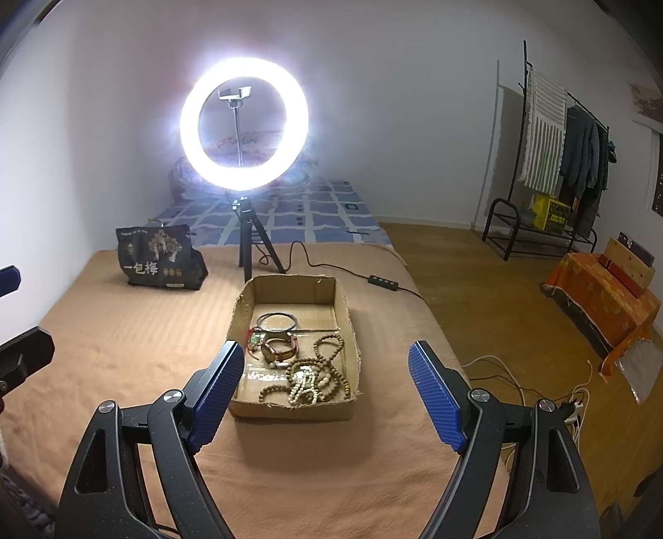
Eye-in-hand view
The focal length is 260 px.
estimated 3D distance, the cardboard box seen at [289, 412] to the point at [121, 299]:
0.503 m
the point at [292, 470] camera distance:
0.236 m
the cardboard box seen at [289, 412] distance from viewpoint:
0.267 m
the point at [481, 401] camera depth:
0.069 m
closer to viewer the point at [276, 217] vs the point at [366, 155]:
the point at [276, 217]
the point at [300, 125] distance to camera:
0.380 m
